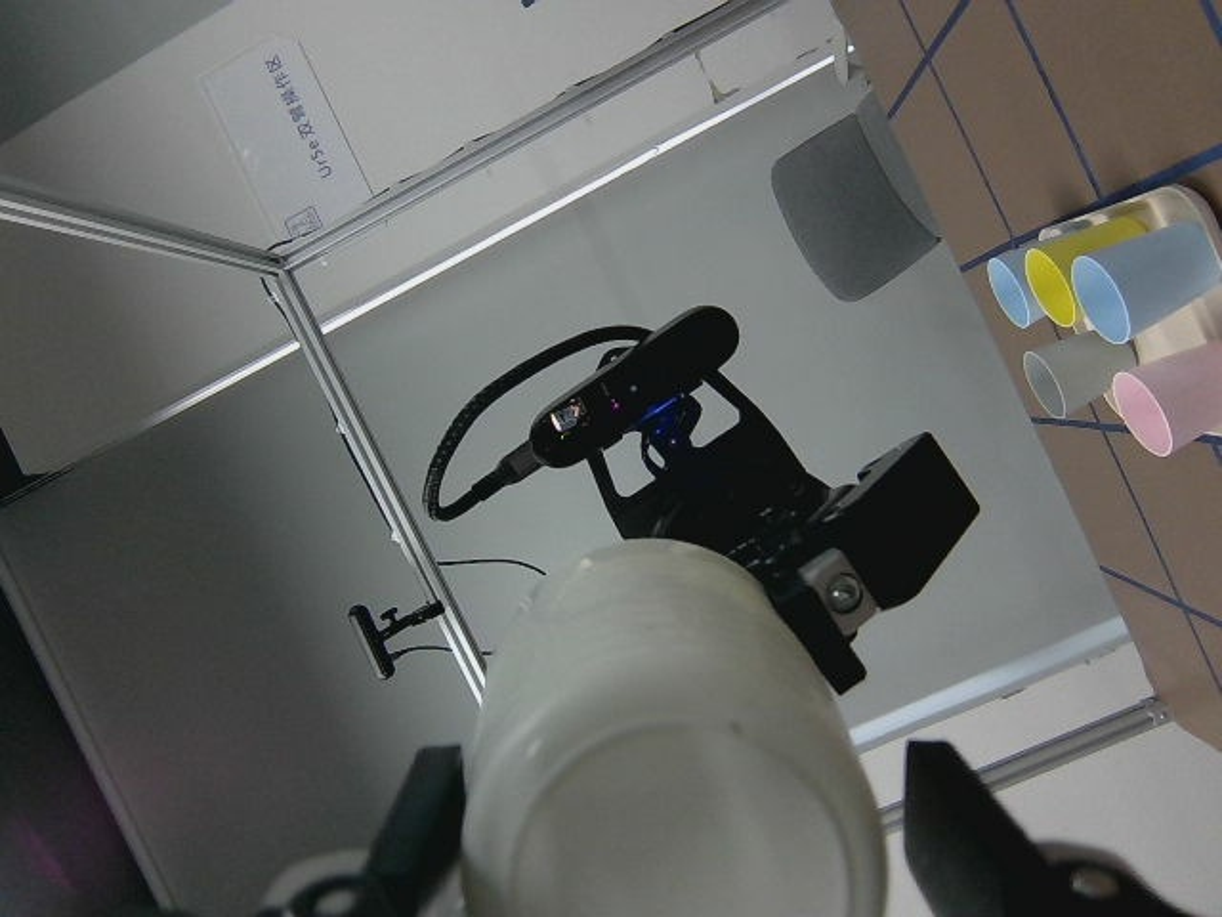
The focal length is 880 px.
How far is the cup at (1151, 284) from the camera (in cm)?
66.5
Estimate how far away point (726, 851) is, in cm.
12.1
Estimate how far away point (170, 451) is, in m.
2.575
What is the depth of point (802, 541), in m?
0.215
